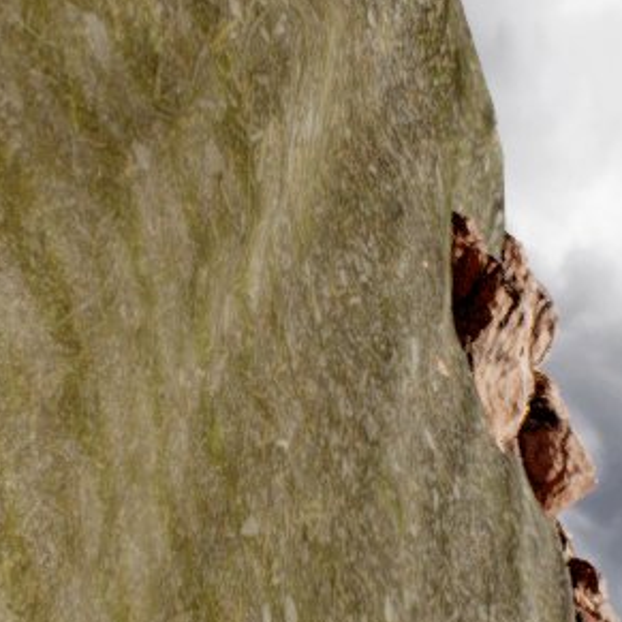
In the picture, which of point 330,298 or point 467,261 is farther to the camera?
point 467,261

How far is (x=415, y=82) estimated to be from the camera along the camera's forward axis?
53.7 meters

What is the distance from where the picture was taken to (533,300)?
75658 mm

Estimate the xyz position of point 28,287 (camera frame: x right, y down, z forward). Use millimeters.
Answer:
(-5028, -361, 12198)

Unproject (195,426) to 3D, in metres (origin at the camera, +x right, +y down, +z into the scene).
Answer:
(-3.24, 3.29, 18.78)

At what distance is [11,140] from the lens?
12.9 meters

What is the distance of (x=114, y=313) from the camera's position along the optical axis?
570 inches

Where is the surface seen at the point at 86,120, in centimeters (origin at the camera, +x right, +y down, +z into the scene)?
(-484, -399, 1523)

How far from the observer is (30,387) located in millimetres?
11681

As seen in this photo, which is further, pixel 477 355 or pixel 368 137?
pixel 477 355

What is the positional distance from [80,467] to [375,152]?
3270 centimetres

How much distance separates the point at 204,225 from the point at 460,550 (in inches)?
987

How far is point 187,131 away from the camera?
739 inches

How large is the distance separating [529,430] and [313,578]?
36.8m

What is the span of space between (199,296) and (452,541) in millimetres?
23281

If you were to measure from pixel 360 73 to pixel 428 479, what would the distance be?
23692 mm

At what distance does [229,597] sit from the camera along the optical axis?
60.8 feet

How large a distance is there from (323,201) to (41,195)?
20609 mm

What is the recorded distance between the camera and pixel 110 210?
1491 centimetres

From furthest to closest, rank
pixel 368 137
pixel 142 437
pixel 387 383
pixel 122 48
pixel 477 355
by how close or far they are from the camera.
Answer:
pixel 477 355
pixel 368 137
pixel 387 383
pixel 122 48
pixel 142 437

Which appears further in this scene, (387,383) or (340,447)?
(387,383)

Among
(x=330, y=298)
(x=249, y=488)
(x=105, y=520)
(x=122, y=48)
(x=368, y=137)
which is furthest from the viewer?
(x=368, y=137)

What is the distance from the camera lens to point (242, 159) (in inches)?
840
